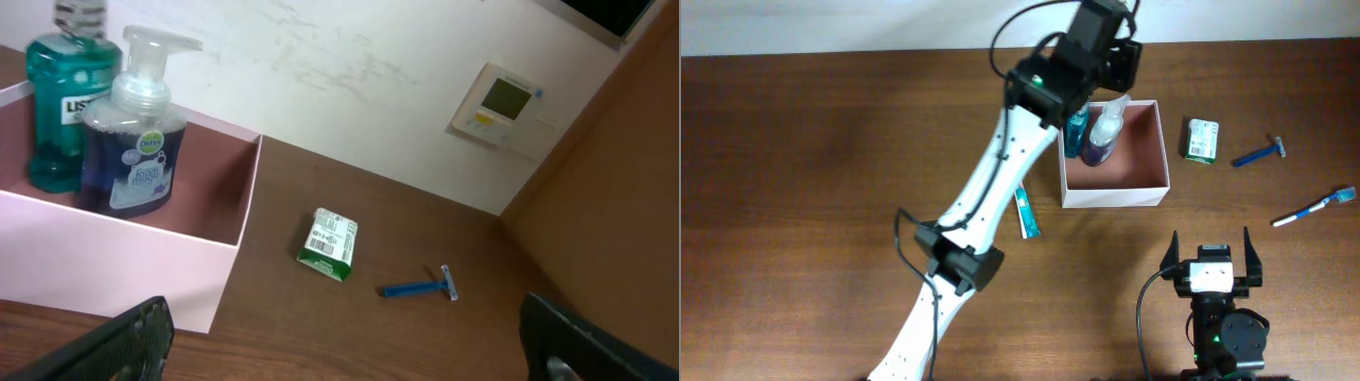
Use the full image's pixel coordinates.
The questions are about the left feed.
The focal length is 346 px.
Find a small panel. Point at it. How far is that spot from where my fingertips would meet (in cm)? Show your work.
Where the fingertips would meet: at (335, 315), depth ≈ 9.5 cm
Small panel: at (508, 105), depth ≈ 62.0 cm
Forward = object depth − fingertip depth = 62.0 − 9.5 = 52.5 cm
Right of the fingertips ≈ 31.2 cm
Down from the fingertips ≈ -18.8 cm
Total distance = √(forward² + right² + down²) = √(52.5² + 31.2² + (-18.8)²) = 63.9 cm
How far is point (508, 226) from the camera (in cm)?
73.6
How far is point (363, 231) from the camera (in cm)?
47.8
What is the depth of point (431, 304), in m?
0.40
